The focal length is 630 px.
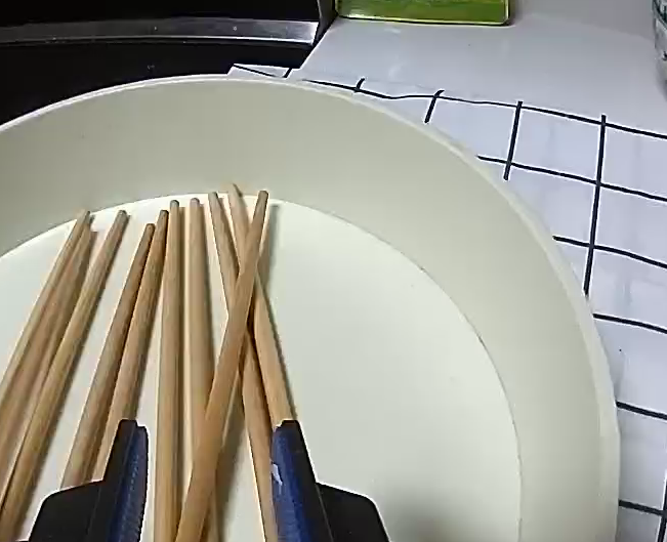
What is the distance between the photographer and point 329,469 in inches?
7.62

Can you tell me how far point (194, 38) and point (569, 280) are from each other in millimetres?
374

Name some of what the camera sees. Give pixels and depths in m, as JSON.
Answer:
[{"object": "plate", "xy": [543, 319], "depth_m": 0.173}]

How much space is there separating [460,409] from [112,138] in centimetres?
18.0

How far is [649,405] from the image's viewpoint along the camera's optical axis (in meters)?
0.221

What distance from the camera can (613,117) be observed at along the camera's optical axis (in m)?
0.308

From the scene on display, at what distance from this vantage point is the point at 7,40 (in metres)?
0.509

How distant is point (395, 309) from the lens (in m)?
0.231

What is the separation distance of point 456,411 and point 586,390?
6.3 centimetres

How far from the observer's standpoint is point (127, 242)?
10.39 inches

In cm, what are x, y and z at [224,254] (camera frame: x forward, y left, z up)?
(24.8, 4.3, 0.7)

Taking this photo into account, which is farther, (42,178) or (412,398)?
(42,178)

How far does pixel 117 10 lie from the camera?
461 mm

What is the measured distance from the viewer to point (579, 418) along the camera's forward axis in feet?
0.484

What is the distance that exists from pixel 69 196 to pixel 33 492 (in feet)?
0.455

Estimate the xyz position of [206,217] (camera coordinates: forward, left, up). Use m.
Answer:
(0.269, 0.055, 0.023)

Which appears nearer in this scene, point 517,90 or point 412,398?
point 412,398
